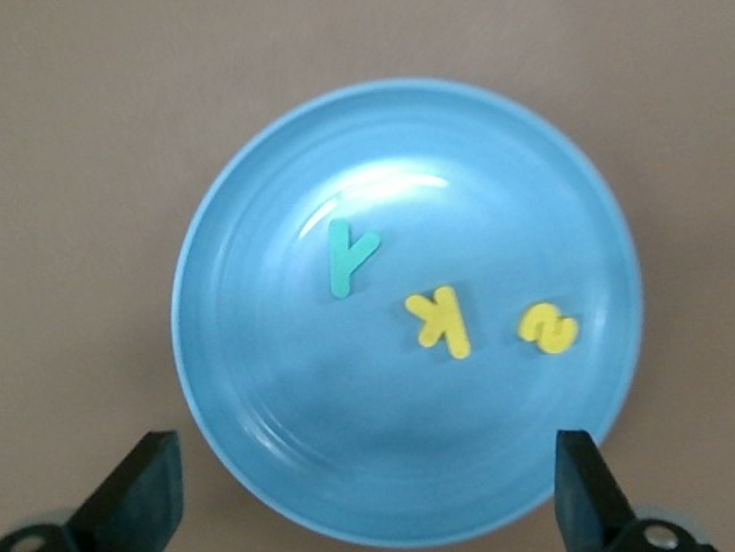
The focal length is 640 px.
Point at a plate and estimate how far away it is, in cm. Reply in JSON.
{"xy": [241, 427], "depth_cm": 27.0}
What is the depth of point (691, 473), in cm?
30.1
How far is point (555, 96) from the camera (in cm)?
29.6
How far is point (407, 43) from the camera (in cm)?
29.0
